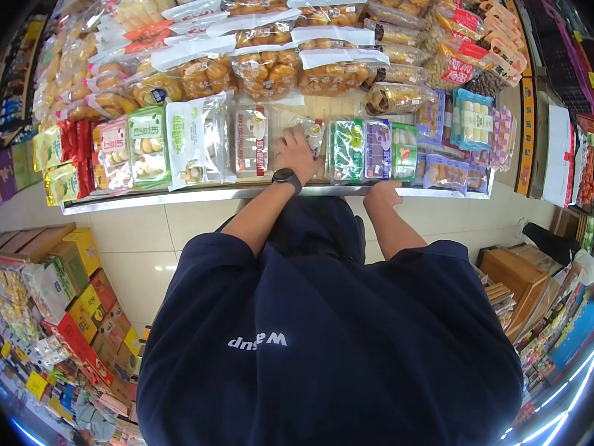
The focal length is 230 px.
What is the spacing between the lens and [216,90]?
1.461 feet

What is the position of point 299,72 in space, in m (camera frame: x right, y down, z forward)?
(0.004, -0.345, 0.438)

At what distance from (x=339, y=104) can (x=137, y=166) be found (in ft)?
1.702

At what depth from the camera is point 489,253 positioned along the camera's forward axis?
1643mm

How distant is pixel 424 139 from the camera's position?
547mm

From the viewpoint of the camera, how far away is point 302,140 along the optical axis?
0.520 m

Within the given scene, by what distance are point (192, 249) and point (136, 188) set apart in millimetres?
259

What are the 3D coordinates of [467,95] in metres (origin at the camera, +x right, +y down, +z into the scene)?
(0.479, -0.368, 0.430)

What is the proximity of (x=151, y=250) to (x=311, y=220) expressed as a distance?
1477 mm

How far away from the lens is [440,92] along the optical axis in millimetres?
491

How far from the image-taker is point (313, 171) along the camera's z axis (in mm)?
525

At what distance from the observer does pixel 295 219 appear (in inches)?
17.39

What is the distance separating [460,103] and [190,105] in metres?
0.695

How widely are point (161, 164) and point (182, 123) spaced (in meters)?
0.097

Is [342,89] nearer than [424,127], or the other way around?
[342,89]

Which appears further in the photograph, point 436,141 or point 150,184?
point 436,141

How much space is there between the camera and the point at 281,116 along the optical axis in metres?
0.543

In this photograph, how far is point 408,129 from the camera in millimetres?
527

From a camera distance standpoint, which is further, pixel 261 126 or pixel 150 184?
pixel 261 126

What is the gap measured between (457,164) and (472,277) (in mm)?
429

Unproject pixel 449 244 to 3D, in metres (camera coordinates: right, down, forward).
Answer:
(0.241, 0.033, 0.300)
